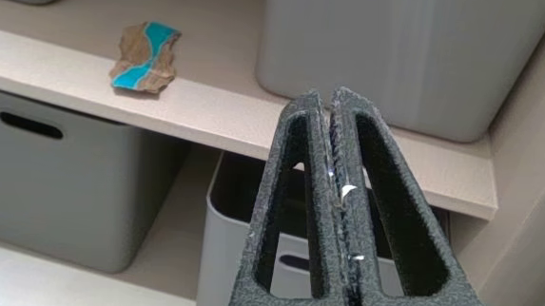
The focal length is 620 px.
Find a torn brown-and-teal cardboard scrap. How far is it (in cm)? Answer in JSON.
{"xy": [145, 58], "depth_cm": 61.3}
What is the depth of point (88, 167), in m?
0.76
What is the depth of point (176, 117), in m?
0.56
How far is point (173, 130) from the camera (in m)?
0.56
